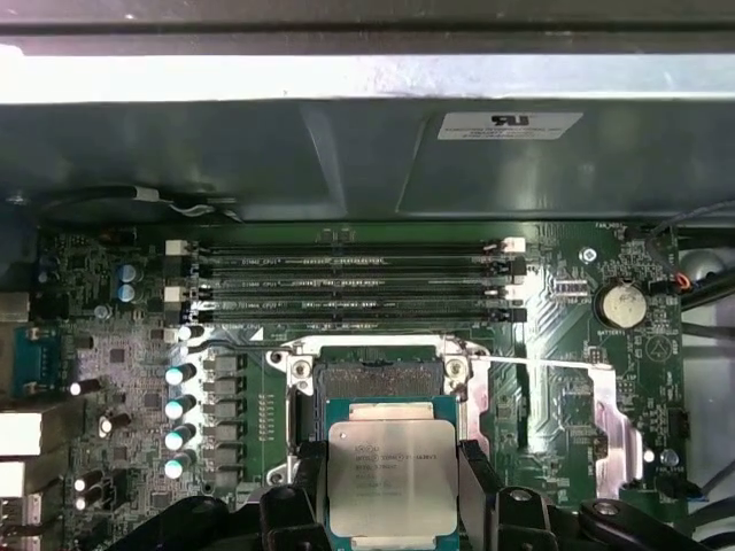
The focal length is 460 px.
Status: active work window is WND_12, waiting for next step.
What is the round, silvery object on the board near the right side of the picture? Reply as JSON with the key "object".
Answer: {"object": "coin cell battery"}
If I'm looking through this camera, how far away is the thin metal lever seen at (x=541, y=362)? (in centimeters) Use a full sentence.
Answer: The z-distance from the camera to the thin metal lever seen at (x=541, y=362) is 21.0 centimetres.
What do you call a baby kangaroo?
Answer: A baby kangaroo is called a joey.
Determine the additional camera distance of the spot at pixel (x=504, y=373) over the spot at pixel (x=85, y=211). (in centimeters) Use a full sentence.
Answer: The depth gap between the spot at pixel (x=85, y=211) and the farther spot at pixel (x=504, y=373) is 3.1 centimetres.
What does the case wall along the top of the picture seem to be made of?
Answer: The case wall seems to be made of metal.
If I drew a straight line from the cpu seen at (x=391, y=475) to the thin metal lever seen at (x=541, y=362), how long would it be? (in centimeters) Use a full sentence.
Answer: A straight line from the cpu seen at (x=391, y=475) to the thin metal lever seen at (x=541, y=362) would be 9.8 centimetres long.
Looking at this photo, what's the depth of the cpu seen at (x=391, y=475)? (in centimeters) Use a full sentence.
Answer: From where the picture was taken, the cpu seen at (x=391, y=475) is about 15.0 centimetres away.
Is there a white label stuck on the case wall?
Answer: Yes, there is a white label on the case wall.
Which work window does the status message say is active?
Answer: The active work window is WND_12.
